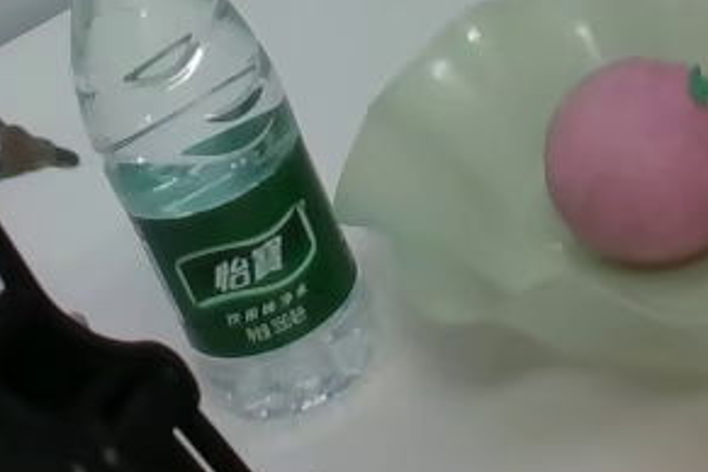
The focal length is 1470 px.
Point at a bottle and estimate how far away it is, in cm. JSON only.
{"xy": [188, 120], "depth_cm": 41.8}
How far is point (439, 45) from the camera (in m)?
0.52
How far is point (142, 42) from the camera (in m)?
0.42
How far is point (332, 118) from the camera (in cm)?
63.2
